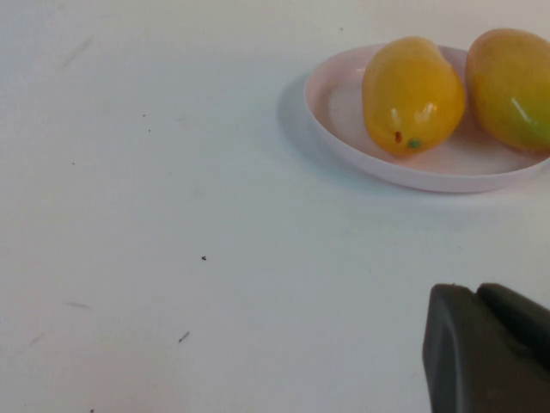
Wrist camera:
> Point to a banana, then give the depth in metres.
I can't see the banana here.
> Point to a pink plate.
(412, 176)
